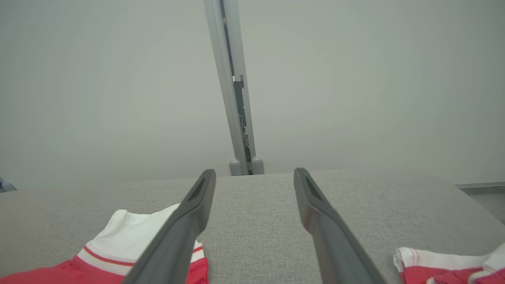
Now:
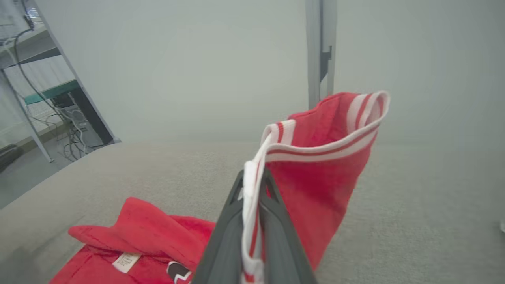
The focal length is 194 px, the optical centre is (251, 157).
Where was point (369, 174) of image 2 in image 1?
[273, 214]
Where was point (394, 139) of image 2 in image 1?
[312, 159]
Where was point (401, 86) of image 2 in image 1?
[310, 111]
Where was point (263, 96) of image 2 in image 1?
[182, 125]
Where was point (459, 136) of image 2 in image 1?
[364, 152]
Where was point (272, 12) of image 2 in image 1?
[178, 41]
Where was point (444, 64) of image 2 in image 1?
[341, 91]
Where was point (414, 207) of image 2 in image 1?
[312, 251]
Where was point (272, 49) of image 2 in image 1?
[183, 78]
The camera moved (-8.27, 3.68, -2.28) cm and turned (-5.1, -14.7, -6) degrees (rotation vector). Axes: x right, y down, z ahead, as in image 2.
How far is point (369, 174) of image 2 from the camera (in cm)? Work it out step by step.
In image 1: (273, 214)
Lens distortion: small
Without the rotation = (273, 214) rotated by (5.1, 14.7, 6) degrees = (319, 203)
Shift in x = 319 - 369 = -50 px
Pixels from centre = 319 - 251 = 68 px
Depth = (focal length * move right - pixels from centre * move ahead) / shift = (194 * (-8.27) - 68 * (-2.28)) / (-50) = (-1604.38 - (-155.04)) / (-50) = -1449.34 / (-50) = 29.0 cm
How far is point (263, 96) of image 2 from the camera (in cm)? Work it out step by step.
In image 1: (182, 125)
Lens distortion: small
Without the rotation = (182, 125) rotated by (5.1, 14.7, 6) degrees = (238, 105)
Shift in x = 238 - 263 = -25 px
Pixels from centre = 238 - 251 = -13 px
Depth = (focal length * move right - pixels from centre * move ahead) / shift = (194 * (-8.27) - (-13) * (-2.28)) / (-25) = (-1604.38 - 29.64) / (-25) = -1634.02 / (-25) = 65.4 cm
